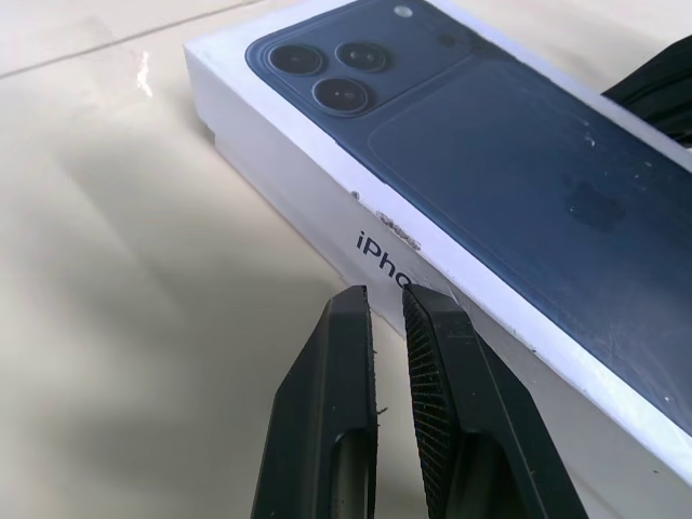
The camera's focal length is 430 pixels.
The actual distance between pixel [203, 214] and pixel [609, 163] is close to 4.9 inches.
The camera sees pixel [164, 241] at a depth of 5.2 inches.
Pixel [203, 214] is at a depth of 5.5 inches.
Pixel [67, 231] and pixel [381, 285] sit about 3.8 inches from each other.
